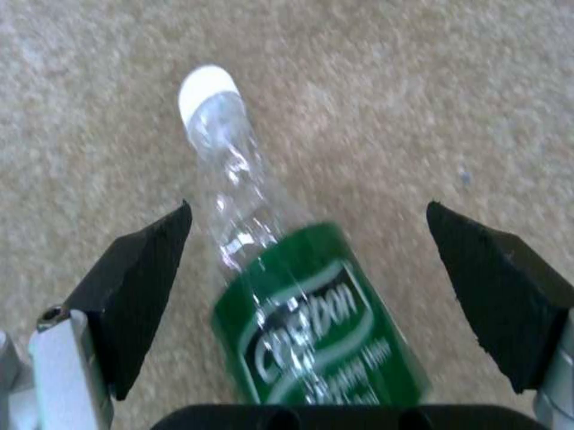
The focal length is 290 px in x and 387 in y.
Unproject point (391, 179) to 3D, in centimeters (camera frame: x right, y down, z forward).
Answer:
(6.3, -1.6, 17.6)

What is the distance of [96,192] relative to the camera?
16.4 centimetres

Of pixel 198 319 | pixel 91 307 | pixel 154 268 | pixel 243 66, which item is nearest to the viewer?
pixel 91 307

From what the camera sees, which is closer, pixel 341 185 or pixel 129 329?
pixel 129 329

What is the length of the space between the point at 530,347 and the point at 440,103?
0.503ft

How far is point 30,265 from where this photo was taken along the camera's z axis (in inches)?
5.88

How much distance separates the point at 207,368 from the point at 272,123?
0.113 meters

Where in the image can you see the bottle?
[287, 286]

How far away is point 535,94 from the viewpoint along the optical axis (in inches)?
8.00

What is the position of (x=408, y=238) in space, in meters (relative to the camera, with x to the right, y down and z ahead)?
(0.068, 0.010, 0.164)

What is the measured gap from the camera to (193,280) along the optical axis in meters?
0.150

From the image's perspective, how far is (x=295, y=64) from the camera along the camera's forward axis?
20.1 centimetres

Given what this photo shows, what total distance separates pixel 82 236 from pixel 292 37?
16.4cm

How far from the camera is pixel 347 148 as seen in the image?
182mm

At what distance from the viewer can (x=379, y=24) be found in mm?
217

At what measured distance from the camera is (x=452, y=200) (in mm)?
173

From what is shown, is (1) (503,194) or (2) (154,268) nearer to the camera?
(2) (154,268)

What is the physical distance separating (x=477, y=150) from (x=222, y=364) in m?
0.181
